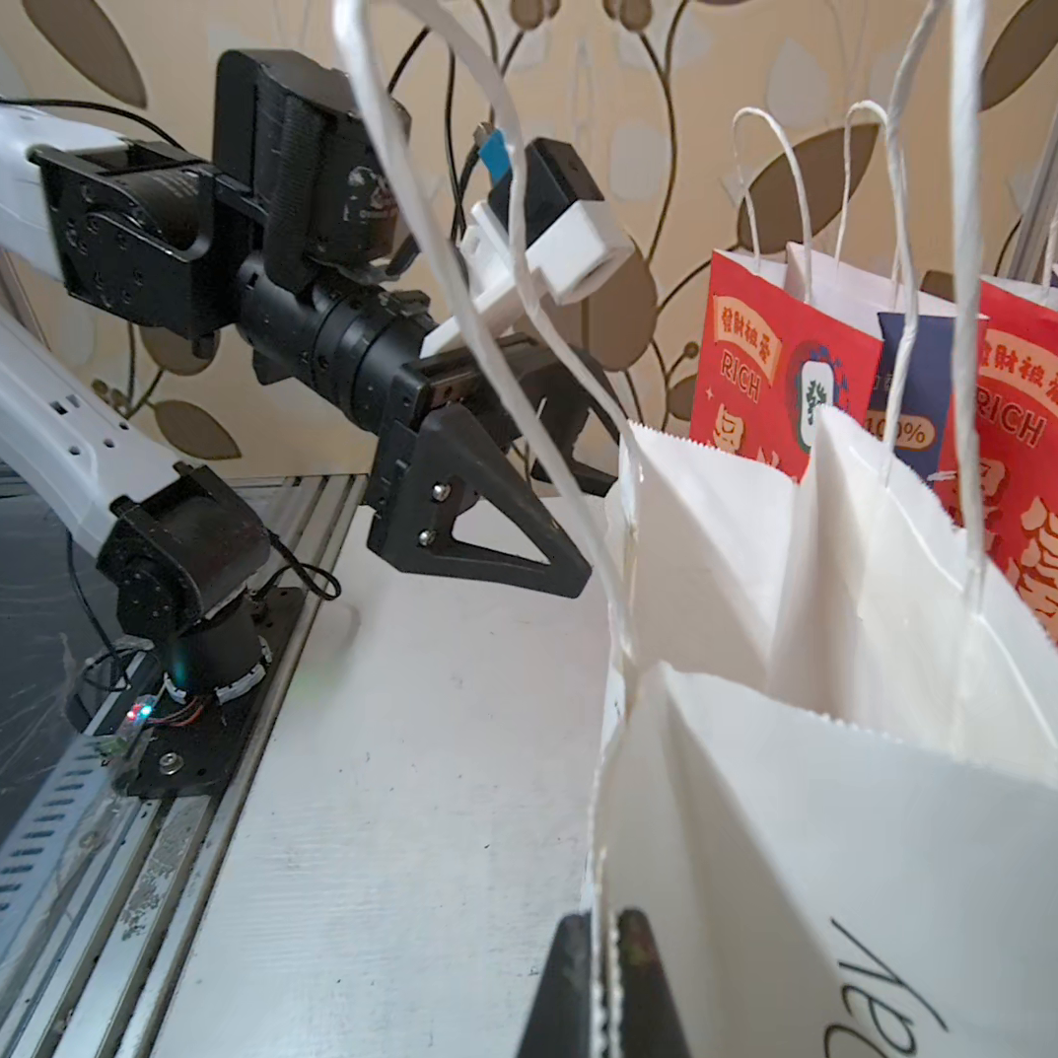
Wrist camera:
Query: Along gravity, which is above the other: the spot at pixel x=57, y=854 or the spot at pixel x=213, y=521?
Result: the spot at pixel x=213, y=521
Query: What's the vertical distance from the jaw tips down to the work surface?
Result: 260mm
